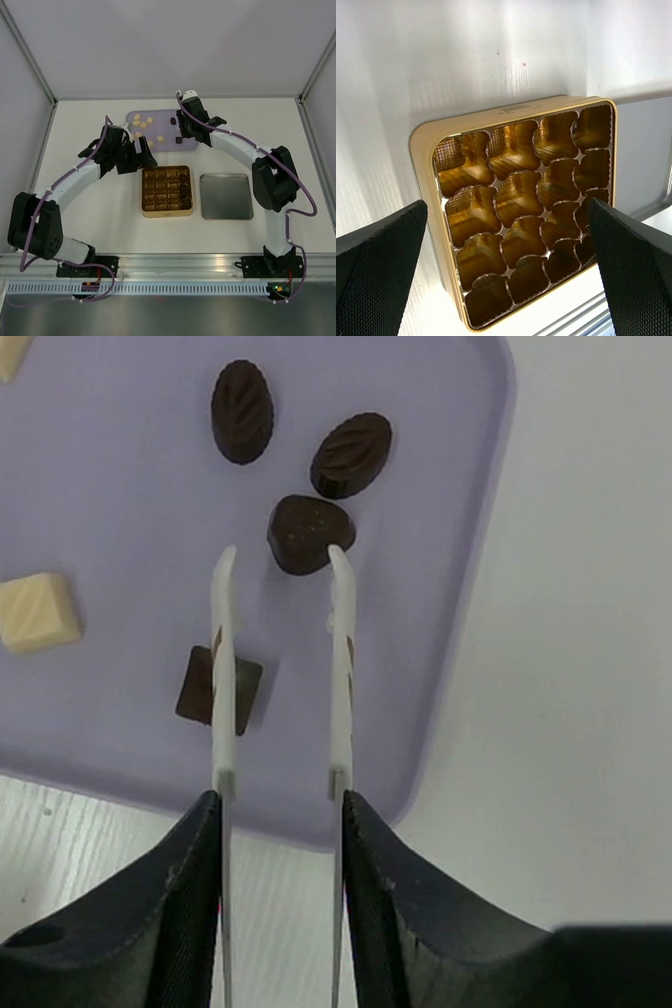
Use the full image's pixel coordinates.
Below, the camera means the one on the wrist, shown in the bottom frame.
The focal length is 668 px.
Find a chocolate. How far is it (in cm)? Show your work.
Pixel: (36, 612)
Endpoints: (26, 576), (45, 648)
Span in the image = √((45 - 26)² + (648 - 576)²) = 74 px
Physical span ≈ 2.8 cm
Depth = focal length × physical span / span in the image = 668 × 2.8 / 74 = 25.3 cm
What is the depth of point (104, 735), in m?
0.260
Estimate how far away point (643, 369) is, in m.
0.272
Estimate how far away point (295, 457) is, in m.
0.265
